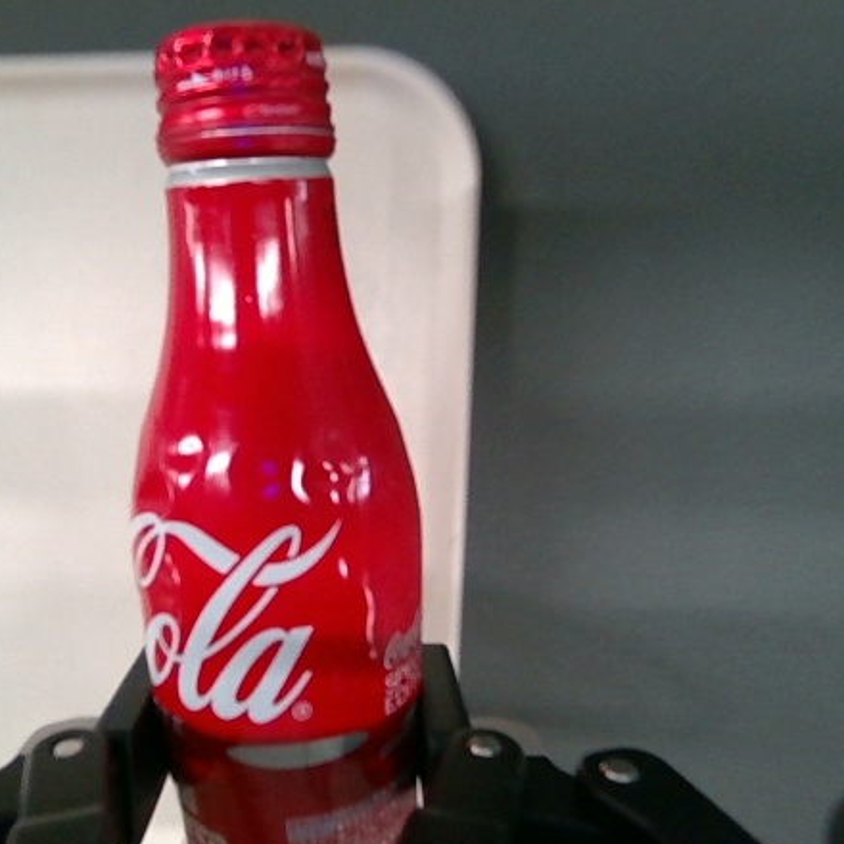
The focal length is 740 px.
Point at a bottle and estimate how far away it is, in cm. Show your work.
Position in the image: (275, 501)
Edge pixels: (139, 454), (405, 454)
Size in pixels = 405 − 139 = 266 px
Actual size ≈ 4.0 cm
Depth = focal length × actual size / size in pixels = 740 × 4.0 / 266 = 11.1 cm
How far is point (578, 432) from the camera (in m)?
0.220
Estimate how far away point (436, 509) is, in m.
0.227
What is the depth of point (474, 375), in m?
0.222
